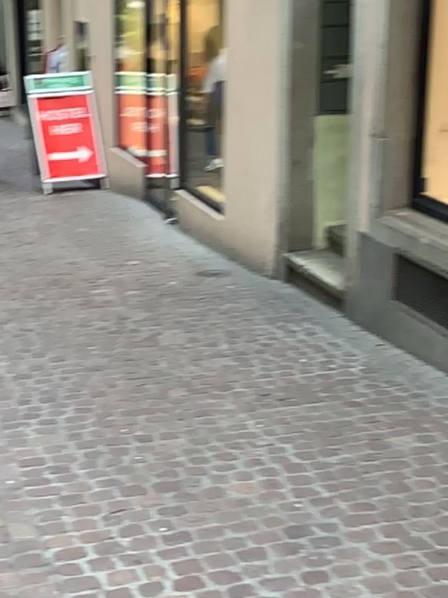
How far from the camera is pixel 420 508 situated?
3.84 metres

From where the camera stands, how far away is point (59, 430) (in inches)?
184

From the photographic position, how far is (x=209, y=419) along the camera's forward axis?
4.77 metres

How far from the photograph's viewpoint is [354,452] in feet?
14.3
